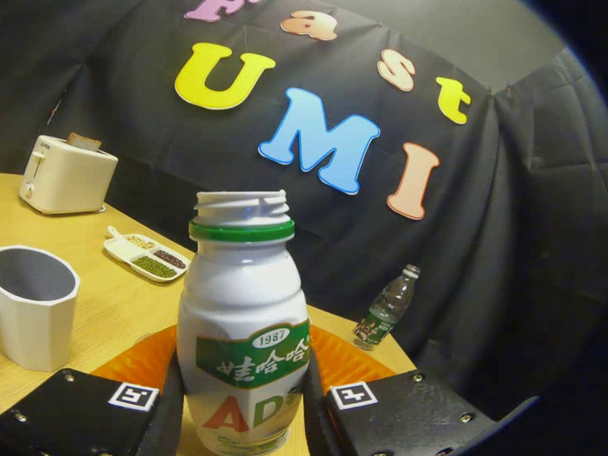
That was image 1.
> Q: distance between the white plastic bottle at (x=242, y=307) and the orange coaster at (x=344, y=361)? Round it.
6 cm
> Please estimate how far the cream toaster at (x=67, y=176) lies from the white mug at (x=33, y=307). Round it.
45 cm
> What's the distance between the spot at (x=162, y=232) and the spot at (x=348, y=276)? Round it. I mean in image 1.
62 cm
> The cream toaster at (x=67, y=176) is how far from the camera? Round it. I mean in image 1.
36 cm
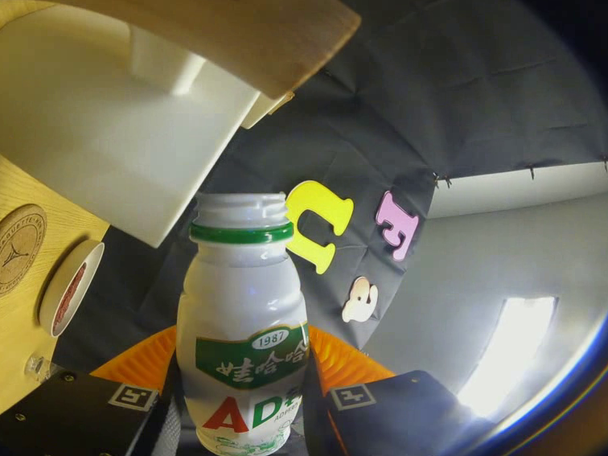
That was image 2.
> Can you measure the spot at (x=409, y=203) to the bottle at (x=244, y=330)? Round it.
146 cm
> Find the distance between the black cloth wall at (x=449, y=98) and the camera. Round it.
92 cm
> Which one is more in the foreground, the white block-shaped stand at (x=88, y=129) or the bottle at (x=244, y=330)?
the white block-shaped stand
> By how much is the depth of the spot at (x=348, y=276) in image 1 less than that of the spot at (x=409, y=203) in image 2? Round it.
54 cm
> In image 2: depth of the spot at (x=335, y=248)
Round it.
106 cm
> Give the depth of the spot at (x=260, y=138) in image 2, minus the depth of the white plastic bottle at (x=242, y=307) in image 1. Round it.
76 cm
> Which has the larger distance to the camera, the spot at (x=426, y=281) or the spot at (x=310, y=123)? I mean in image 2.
the spot at (x=426, y=281)
